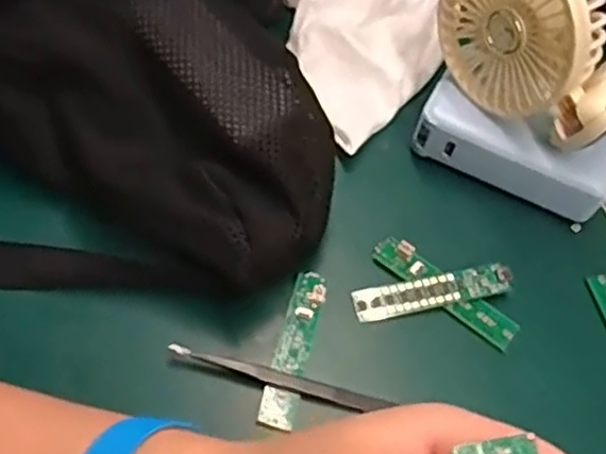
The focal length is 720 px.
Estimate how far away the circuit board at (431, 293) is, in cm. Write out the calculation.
Endpoints: (353, 309), (512, 277)
Actual size ≈ 8.6 cm
Apparent size = √((512 − 353)² + (309 − 277)²) = 162 px
Distance = focal length × actual size ÷ apparent size = 720 × 8.6 ÷ 162 = 38.2 cm
